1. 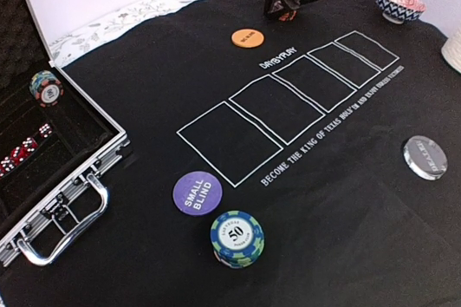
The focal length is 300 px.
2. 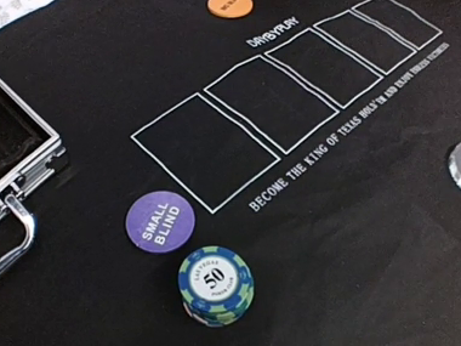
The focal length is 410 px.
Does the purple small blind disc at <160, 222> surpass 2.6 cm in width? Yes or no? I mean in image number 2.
yes
